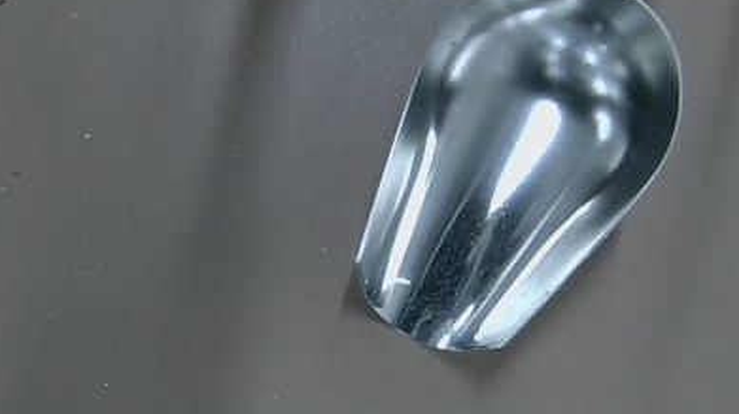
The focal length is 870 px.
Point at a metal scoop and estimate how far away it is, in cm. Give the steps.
Position in the image: (543, 106)
Edges: (423, 62), (667, 154)
Size in the image = √((667 − 423)² + (154 − 62)²) = 261 px
True size ≈ 9.7 cm
Distance = focal length × true size ÷ size in the image = 870 × 9.7 ÷ 261 = 32.3 cm
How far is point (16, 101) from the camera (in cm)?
36.7
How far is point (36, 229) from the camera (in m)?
0.36
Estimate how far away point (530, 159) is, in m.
0.34
